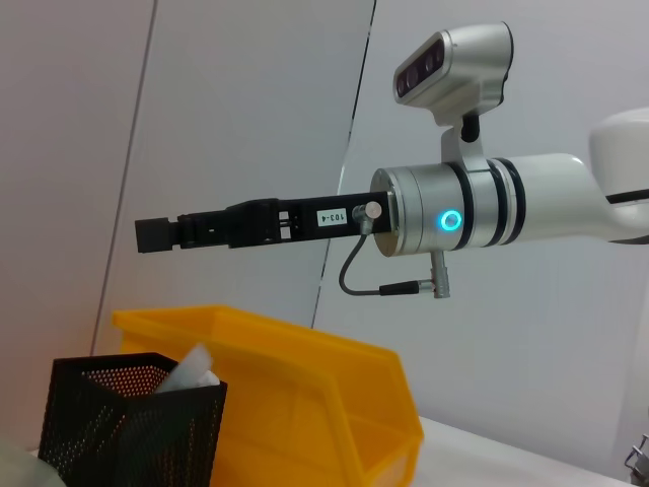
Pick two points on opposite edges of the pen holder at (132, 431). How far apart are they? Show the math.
Physical size ≈ 9.8 cm
Opposite edges: (44, 420), (221, 420)
Size in the image = 221 − 44 = 177 px
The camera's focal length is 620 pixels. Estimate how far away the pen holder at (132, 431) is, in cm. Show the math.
Depth = focal length × physical size ÷ size in the image = 620 × 9.8 ÷ 177 = 34.3 cm
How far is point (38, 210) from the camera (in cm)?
44.6
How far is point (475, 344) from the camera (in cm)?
79.6
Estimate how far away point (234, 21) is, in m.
0.600
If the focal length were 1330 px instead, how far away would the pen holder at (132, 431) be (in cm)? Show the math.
Depth = focal length × physical size ÷ size in the image = 1330 × 9.8 ÷ 177 = 73.6 cm
